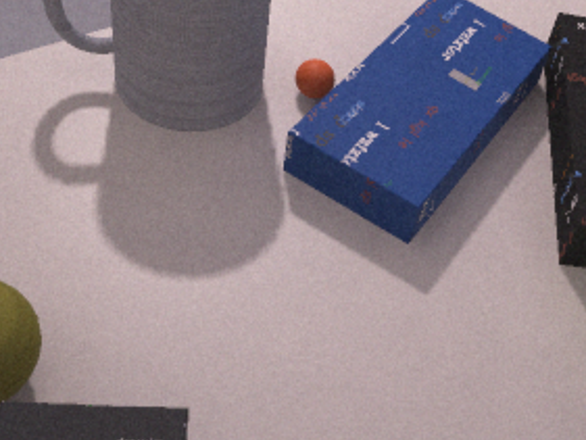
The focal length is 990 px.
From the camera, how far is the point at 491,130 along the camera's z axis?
637 millimetres

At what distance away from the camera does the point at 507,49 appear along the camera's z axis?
66.2 centimetres

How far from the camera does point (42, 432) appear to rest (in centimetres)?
44.2

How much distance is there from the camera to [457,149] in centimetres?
60.1

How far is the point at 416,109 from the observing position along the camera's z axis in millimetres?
619
